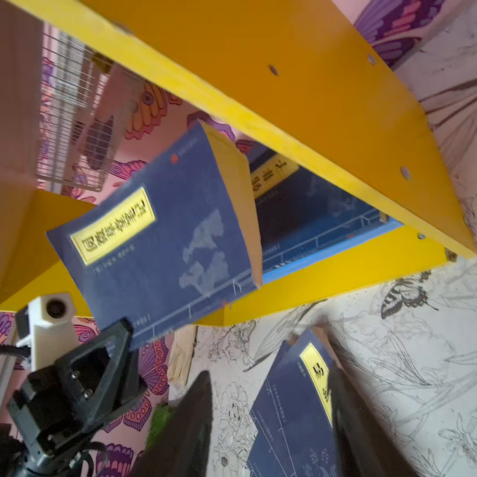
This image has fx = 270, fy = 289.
To back off from the yellow label located at (129,217), should the gripper head right or left in the camera's view? Return JSON.
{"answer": "right"}
Is nudging the book located at (160,256) to the left in the camera frame the way to close the gap between it and the gripper? Return JSON.
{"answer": "no"}
